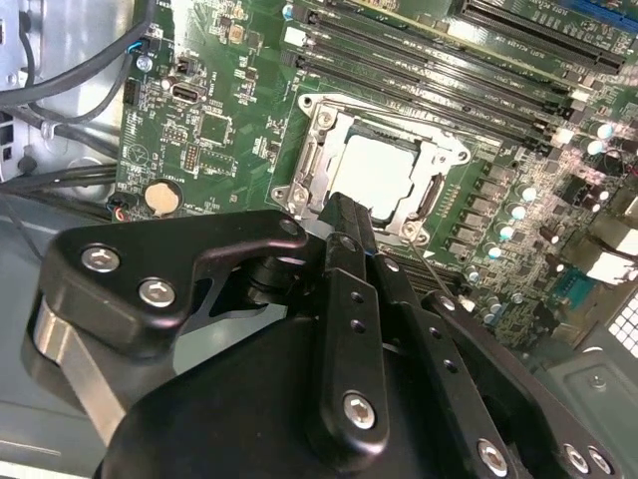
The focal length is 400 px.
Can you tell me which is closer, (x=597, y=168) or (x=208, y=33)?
(x=208, y=33)

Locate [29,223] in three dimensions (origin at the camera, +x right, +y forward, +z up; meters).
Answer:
(-0.179, 0.242, 0.009)

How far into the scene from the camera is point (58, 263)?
67 millimetres

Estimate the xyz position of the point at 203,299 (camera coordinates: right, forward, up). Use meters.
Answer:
(-0.027, 0.093, -0.015)

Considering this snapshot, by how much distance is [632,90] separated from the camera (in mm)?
215

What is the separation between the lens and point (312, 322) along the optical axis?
0.292 ft

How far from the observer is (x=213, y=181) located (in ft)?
0.79

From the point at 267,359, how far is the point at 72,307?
3.5 cm

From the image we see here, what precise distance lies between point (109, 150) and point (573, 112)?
0.876 feet

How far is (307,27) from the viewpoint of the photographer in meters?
0.20

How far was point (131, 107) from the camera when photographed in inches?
8.72

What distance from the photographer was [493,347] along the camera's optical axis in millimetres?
105

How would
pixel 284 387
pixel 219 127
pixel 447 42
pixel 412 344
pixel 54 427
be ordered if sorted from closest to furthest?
pixel 284 387
pixel 412 344
pixel 54 427
pixel 447 42
pixel 219 127

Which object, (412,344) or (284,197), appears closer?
(412,344)

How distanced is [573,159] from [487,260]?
0.08m

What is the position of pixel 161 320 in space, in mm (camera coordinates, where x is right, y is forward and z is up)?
(-26, 66, -14)

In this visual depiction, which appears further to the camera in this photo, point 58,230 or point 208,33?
point 58,230

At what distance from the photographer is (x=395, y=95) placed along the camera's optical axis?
0.21m

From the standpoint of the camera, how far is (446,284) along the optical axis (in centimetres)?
26.7

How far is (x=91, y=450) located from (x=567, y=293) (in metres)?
0.28

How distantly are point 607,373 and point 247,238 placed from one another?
9.04 inches

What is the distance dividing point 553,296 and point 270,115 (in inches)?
8.93

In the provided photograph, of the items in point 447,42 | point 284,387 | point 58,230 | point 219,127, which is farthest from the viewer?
point 58,230
